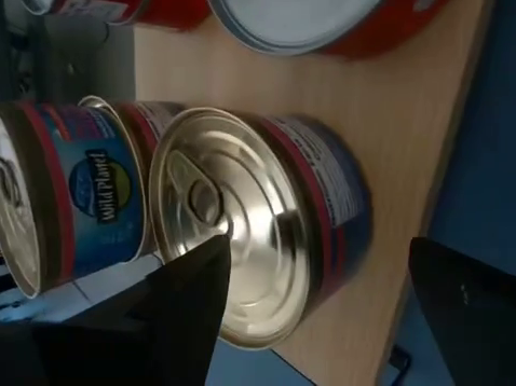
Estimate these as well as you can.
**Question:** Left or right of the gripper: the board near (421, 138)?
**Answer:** Right.

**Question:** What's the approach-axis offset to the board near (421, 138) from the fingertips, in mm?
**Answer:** 17 mm.

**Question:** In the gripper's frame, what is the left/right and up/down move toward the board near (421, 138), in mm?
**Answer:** Right: 31 mm and up: 34 mm.

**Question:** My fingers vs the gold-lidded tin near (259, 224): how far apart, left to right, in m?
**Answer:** Left: 0.021 m.

